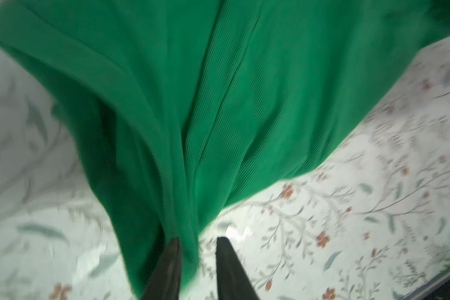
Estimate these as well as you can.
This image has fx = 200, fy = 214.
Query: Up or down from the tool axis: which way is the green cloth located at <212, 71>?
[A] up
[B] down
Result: A
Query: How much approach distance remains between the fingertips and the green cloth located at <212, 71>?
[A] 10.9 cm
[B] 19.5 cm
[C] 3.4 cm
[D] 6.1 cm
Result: A
